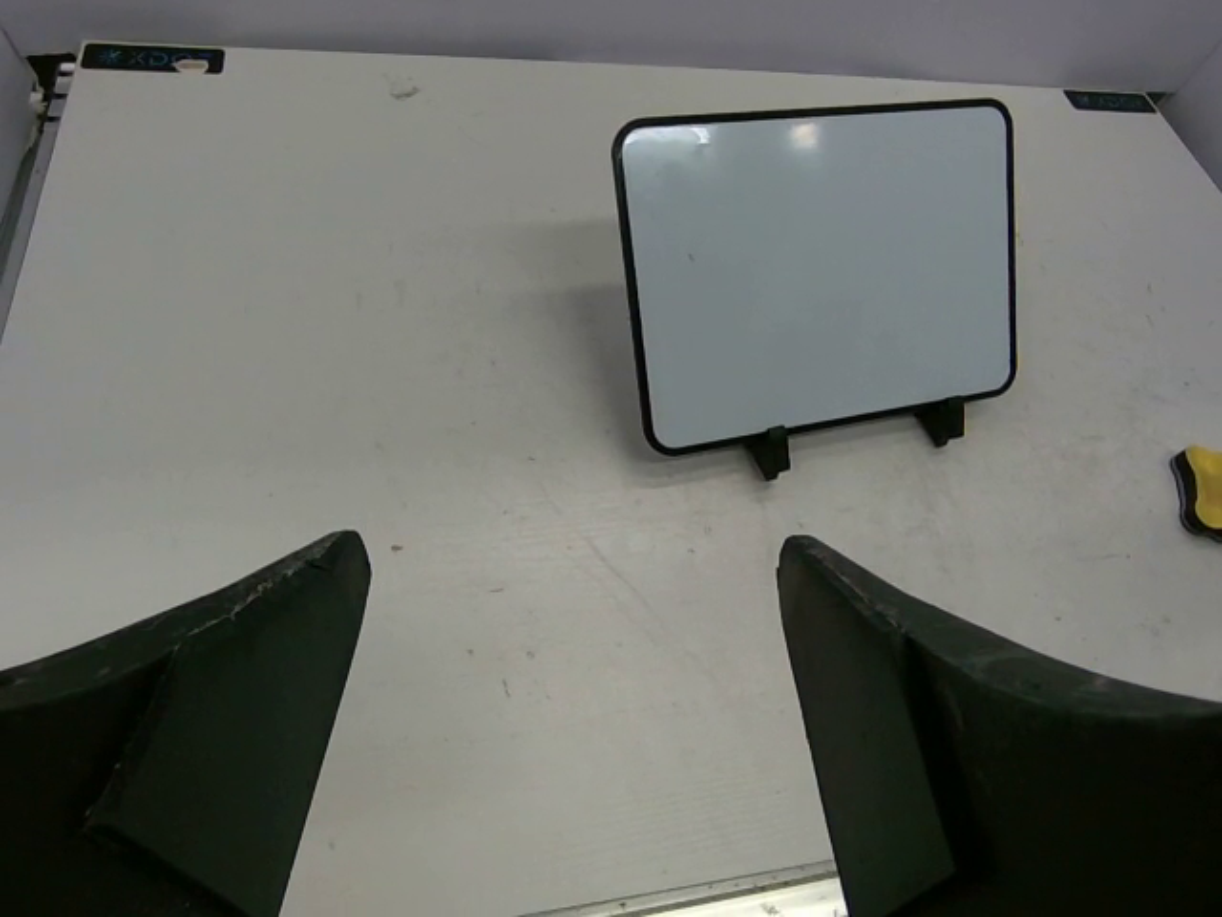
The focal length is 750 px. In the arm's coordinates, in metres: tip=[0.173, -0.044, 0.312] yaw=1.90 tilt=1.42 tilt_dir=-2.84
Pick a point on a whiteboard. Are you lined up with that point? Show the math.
Whiteboard: at (821, 270)
Spot straight below the gripper: (495, 773)
Error right in the image ≈ 0.193 m
Error up in the image ≈ 0.308 m
Image right, in the arm's axes = (cos(yaw), sin(yaw)) = (cos(1.90), sin(1.90)) = (-0.323, 0.946)
Image up, in the arm's axes = (-sin(yaw), cos(yaw)) = (-0.946, -0.323)
Move = error right × image right + error up × image up = 0.193 × (-0.323, 0.946) + 0.308 × (-0.946, -0.323) = (-0.354, 0.083) m
New position = tip + move = (0.173, -0.044) + (-0.354, 0.083) = (-0.181, 0.039) m
Length of the move = √((-0.354)² + 0.083²) = 0.364 m
Lined up (within 0.02 m)? 0.364 ≥ 0.02, so no
